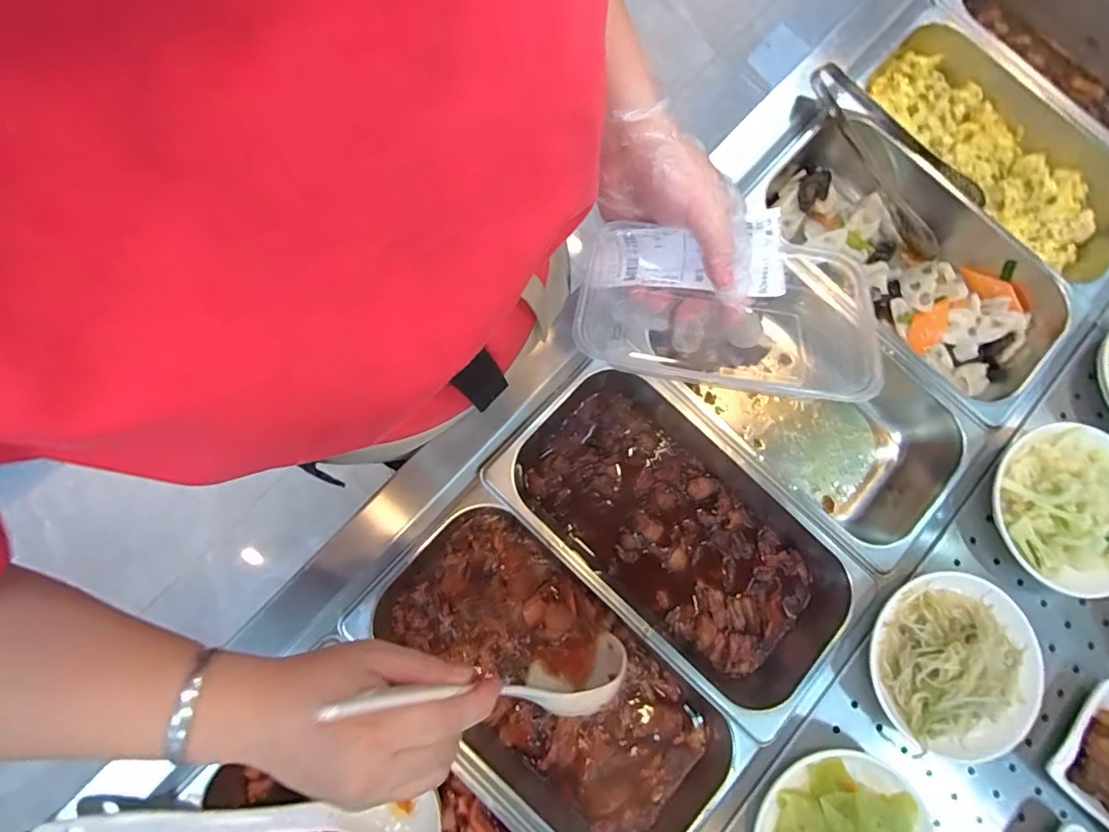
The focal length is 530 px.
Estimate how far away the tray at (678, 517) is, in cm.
48.1
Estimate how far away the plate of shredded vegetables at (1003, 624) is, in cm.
44.1
